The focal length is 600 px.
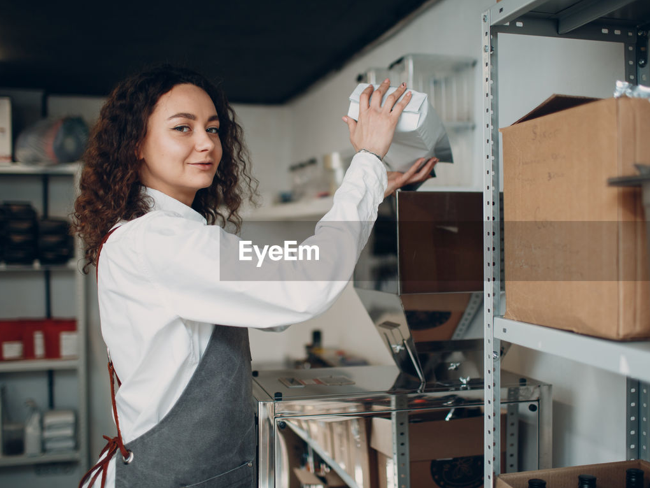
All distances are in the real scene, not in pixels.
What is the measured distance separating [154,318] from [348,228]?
411 millimetres

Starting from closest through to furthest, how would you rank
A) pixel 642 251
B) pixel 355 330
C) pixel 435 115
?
pixel 642 251, pixel 435 115, pixel 355 330

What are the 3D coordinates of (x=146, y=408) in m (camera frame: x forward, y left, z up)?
(1.22, 0.36, -0.33)

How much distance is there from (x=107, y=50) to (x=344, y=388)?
2.25 meters

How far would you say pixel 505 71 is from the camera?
1944mm

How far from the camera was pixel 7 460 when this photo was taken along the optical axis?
3.51 m

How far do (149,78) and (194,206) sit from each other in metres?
0.39

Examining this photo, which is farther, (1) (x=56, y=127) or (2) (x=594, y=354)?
(1) (x=56, y=127)

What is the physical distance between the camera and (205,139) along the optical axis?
1337 millimetres

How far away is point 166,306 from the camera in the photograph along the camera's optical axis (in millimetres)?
1155

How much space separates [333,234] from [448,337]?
0.63 metres

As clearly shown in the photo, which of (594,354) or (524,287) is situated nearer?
(594,354)

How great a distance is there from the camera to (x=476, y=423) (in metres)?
1.59

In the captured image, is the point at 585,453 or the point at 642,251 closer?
the point at 642,251

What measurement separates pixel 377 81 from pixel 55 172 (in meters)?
2.37

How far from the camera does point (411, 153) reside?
142 cm

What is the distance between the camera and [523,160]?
1.05m

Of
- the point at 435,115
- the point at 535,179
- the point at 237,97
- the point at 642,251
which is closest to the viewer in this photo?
the point at 642,251

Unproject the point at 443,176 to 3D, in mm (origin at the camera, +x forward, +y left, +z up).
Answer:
(2119, -417, 238)

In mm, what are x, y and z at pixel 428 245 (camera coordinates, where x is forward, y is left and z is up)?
(1474, -253, -4)

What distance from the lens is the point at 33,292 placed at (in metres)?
4.04

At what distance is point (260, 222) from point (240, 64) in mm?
1233

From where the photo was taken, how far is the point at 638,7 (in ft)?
3.92
